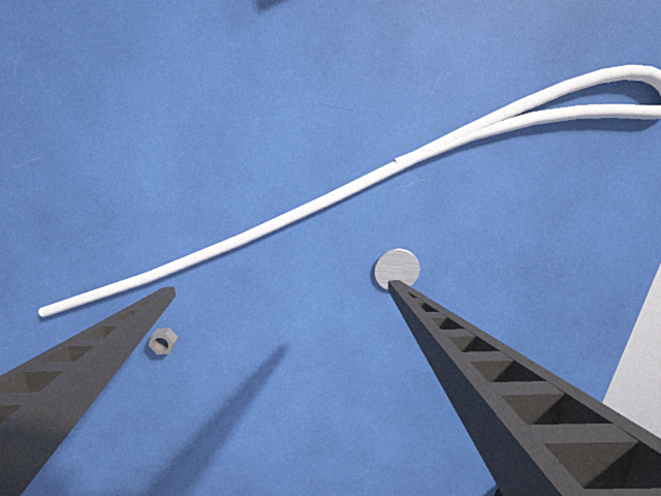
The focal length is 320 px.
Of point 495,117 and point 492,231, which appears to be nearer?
point 495,117

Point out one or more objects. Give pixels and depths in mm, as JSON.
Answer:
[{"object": "nut", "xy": [159, 344], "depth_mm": 174}, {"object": "coin", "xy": [397, 268], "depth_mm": 172}]

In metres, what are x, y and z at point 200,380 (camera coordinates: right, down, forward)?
(-0.080, 0.081, 0.186)

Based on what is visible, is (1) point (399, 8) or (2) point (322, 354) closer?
(1) point (399, 8)

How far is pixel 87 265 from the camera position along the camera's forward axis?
159mm

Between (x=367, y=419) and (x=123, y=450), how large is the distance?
163 mm

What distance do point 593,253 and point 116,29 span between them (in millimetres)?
255

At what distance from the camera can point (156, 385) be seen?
185mm

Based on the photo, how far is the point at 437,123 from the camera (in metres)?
0.15

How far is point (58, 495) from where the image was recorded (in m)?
0.21

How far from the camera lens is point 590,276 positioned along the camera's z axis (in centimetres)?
18.4

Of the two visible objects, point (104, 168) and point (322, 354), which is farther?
point (322, 354)

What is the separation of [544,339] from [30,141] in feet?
0.95

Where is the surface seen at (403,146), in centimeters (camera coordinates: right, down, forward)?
(3.4, -4.8, 15.5)

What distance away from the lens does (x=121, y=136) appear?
0.467ft

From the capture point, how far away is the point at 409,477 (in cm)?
22.0

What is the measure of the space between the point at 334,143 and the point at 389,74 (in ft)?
0.12

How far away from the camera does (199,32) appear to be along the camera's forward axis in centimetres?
13.3
